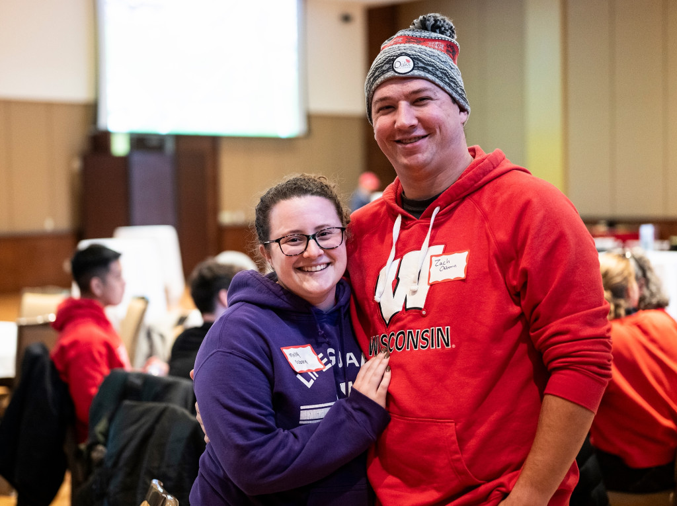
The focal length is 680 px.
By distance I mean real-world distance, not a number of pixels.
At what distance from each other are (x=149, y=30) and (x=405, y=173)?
9468 millimetres

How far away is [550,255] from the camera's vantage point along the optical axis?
1.13 meters

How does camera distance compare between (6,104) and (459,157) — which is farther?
(6,104)

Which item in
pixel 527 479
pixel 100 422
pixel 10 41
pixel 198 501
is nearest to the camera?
pixel 527 479

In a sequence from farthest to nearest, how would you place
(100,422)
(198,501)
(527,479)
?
(100,422) > (198,501) > (527,479)

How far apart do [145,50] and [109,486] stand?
8835mm

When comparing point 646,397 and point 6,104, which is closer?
point 646,397

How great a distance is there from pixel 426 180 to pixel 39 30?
32.0 ft

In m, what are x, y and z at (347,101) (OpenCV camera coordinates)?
(0.16, -2.72, 12.13)

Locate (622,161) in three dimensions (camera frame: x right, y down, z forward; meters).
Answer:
(3.91, -1.26, 9.30)

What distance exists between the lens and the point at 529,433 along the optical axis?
46.6 inches

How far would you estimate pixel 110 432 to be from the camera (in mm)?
2174

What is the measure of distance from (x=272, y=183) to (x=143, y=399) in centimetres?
112

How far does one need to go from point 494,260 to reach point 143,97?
965cm

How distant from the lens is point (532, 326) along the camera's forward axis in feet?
3.80

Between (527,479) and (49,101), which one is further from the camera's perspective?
(49,101)

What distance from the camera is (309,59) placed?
11.6m

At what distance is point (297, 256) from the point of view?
1.38 m

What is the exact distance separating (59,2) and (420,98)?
986 centimetres

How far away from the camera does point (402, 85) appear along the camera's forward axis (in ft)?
4.22

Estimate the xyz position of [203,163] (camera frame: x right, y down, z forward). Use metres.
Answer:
(-2.12, -1.42, 10.66)

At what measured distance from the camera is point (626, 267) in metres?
2.52

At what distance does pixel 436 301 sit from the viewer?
4.08 feet
